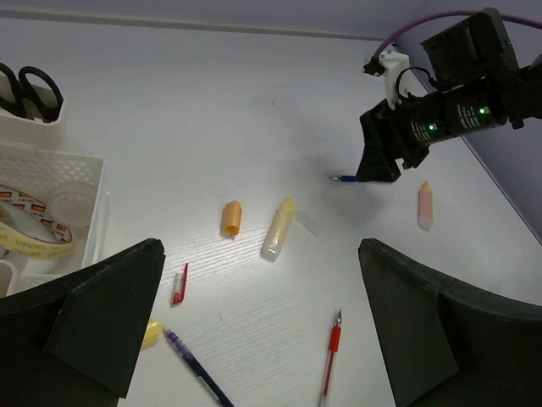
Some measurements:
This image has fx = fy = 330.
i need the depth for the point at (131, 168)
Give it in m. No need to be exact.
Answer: 0.43 meters.
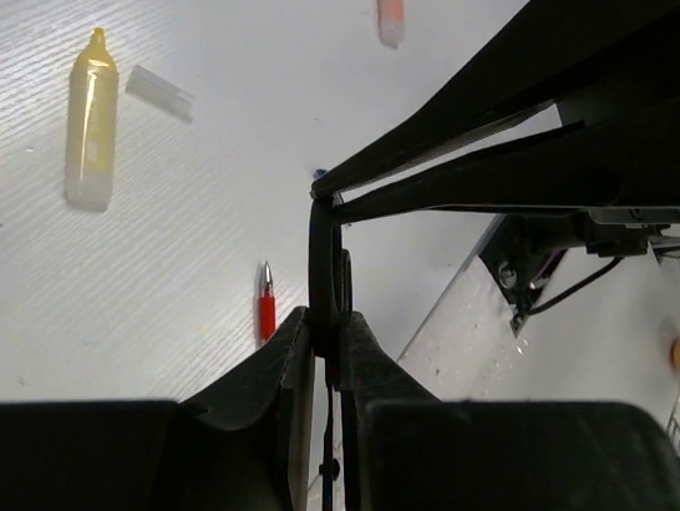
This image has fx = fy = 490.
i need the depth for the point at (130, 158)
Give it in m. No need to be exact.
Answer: 0.30 meters.
